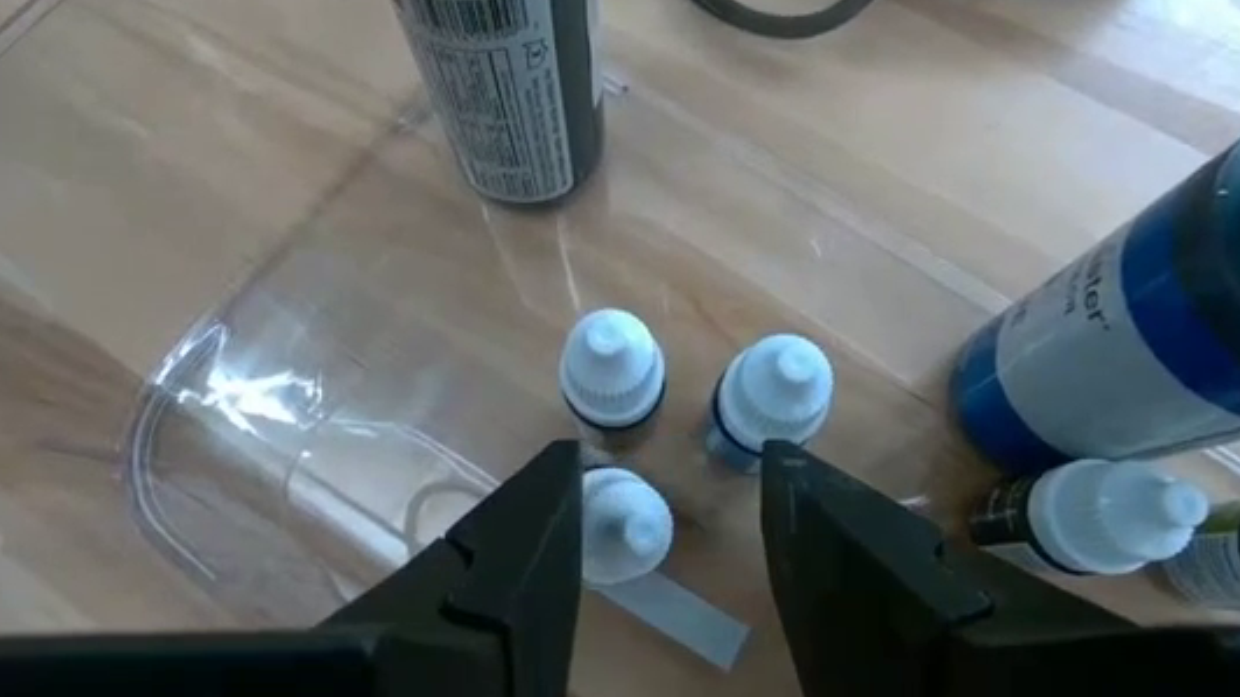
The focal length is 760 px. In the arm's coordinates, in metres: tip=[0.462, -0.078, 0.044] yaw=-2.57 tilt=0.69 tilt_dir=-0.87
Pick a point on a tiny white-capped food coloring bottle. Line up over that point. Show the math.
Tiny white-capped food coloring bottle: at (625, 521)
Going straight down, the gripper lands at: (683, 504)
Offset right in the image ~ -0.009 m
Offset up in the image ~ -0.006 m
Image right, in the arm's axes = (cos(yaw), sin(yaw)) = (cos(-2.57), sin(-2.57)) = (-0.841, -0.541)
Image up, in the arm's axes = (-sin(yaw), cos(yaw)) = (0.541, -0.841)
Move = offset right * image right + offset up * image up = -0.009 * (-0.841, -0.541) + (-0.006) * (0.541, -0.841) = (0.004, 0.010) m
Goal = tip + move = (0.462, -0.078) + (0.004, 0.010) = (0.466, -0.068) m
Length of the move = sqrt(0.004**2 + 0.010**2) = 0.011 m
Lined up already (within 0.02 m)? 0.011 < 0.02, so yes
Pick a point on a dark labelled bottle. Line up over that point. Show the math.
Dark labelled bottle: at (490, 59)
Going straight down, the gripper lands at: (683, 504)
Offset right in the image ~ -0.028 m
Offset up in the image ~ 0.066 m
Image right, in the arm's axes = (cos(yaw), sin(yaw)) = (cos(-2.57), sin(-2.57)) = (-0.841, -0.541)
Image up, in the arm's axes = (-sin(yaw), cos(yaw)) = (0.541, -0.841)
Move = offset right * image right + offset up * image up = -0.028 * (-0.841, -0.541) + 0.066 * (0.541, -0.841) = (0.059, -0.040) m
Goal = tip + move = (0.462, -0.078) + (0.059, -0.040) = (0.521, -0.118) m
Length of the move = sqrt(0.059**2 + (-0.040)**2) = 0.071 m
Lined up already (within 0.02 m)? 0.071 >= 0.02, so no
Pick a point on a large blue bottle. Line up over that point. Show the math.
Large blue bottle: at (1154, 339)
Going straight down, the gripper lands at: (683, 504)
Offset right in the image ~ 0.064 m
Offset up in the image ~ 0.015 m
Image right, in the arm's axes = (cos(yaw), sin(yaw)) = (cos(-2.57), sin(-2.57)) = (-0.841, -0.541)
Image up, in the arm's axes = (-sin(yaw), cos(yaw)) = (0.541, -0.841)
Move = offset right * image right + offset up * image up = 0.064 * (-0.841, -0.541) + 0.015 * (0.541, -0.841) = (-0.046, -0.047) m
Goal = tip + move = (0.462, -0.078) + (-0.046, -0.047) = (0.416, -0.125) m
Length of the move = sqrt((-0.046)**2 + (-0.047)**2) = 0.066 m
Lined up already (within 0.02 m)? 0.066 >= 0.02, so no
